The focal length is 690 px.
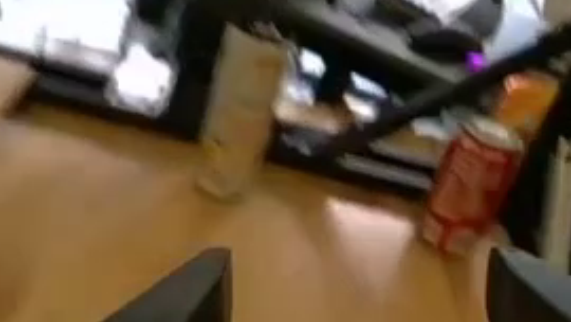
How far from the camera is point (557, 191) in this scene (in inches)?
26.44

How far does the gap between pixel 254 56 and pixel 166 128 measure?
0.542ft

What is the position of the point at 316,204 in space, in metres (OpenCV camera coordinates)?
(0.029, 0.041, 0.654)

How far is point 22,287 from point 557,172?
501 mm

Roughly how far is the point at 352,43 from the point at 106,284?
55.4cm

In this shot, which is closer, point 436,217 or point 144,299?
point 144,299

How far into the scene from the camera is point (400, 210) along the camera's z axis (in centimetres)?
68.7

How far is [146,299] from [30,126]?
23.19 inches

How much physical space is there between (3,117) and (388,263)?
1.225 feet

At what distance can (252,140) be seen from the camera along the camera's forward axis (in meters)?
0.592

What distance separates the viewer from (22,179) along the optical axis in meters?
0.559

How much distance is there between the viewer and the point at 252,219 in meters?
0.603

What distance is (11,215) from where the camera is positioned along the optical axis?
516 mm

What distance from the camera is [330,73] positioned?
96.5 cm

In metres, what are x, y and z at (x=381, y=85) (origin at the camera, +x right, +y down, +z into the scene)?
(0.132, -0.103, 0.935)

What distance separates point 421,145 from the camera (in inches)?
32.26

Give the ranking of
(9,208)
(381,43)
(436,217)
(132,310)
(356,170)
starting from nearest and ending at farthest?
1. (132,310)
2. (9,208)
3. (436,217)
4. (356,170)
5. (381,43)

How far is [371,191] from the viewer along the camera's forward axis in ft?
2.310

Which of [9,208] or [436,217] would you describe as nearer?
[9,208]

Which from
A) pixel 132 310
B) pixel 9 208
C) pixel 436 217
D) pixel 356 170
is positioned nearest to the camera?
pixel 132 310

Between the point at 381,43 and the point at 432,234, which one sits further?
the point at 381,43

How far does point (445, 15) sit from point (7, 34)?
63.1cm

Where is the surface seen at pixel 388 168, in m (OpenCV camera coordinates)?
(0.109, 0.008, 0.725)
